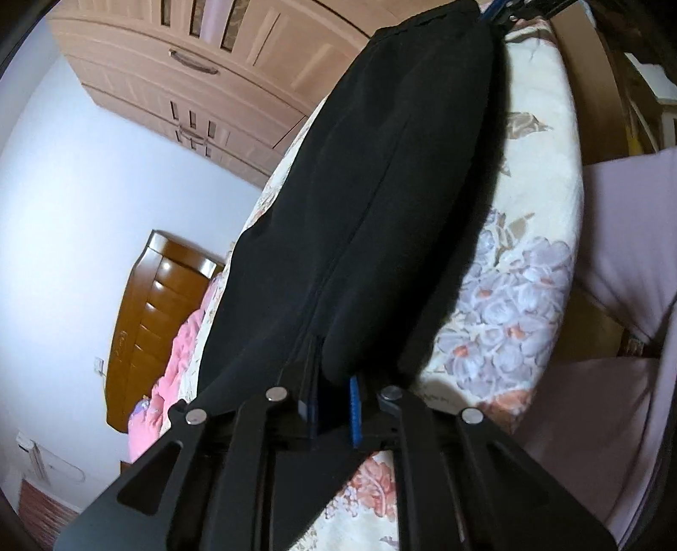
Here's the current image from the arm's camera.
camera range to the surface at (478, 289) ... 9 centimeters.
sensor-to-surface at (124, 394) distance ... 141 centimeters.
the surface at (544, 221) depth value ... 7 centimeters.
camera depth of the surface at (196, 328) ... 116 centimeters.
